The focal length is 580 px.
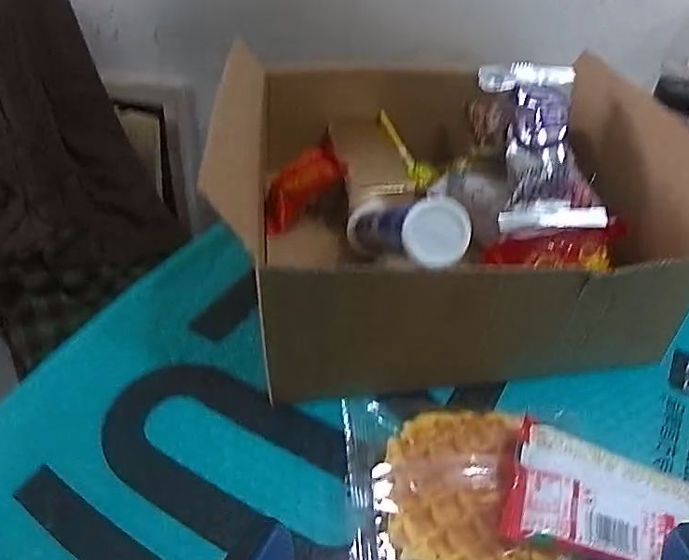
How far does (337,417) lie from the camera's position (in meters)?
0.28

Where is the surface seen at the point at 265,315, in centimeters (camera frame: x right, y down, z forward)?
(-3.4, 1.4, 24.0)

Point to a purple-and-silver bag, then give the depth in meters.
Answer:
(544,141), 0.321 meters

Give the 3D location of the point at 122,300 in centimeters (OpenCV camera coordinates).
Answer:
(-13.6, 0.8, 33.2)

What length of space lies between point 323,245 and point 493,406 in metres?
0.16

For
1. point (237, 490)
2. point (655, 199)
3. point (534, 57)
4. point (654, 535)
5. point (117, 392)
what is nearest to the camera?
point (654, 535)

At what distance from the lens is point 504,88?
345 millimetres

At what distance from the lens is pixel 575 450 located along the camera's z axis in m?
0.22

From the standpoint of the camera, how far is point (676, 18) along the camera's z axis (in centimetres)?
49.6

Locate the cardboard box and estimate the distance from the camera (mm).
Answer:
(474,318), 250 mm

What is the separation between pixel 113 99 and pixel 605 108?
85.4 cm

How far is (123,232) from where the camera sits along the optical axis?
2.654 ft

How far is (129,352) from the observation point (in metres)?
0.30

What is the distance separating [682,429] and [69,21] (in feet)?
2.86

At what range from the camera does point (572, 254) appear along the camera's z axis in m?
0.32

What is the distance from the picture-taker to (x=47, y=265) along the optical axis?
711 mm

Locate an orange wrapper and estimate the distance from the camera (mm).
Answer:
(301, 183), 374 mm

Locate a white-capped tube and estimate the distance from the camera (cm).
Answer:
(413,229), 22.4 cm

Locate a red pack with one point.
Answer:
[553,252]

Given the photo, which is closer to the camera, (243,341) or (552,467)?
(552,467)

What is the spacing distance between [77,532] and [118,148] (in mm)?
709

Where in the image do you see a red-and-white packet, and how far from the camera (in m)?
(613,518), 0.202 m

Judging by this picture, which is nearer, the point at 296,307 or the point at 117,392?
the point at 296,307
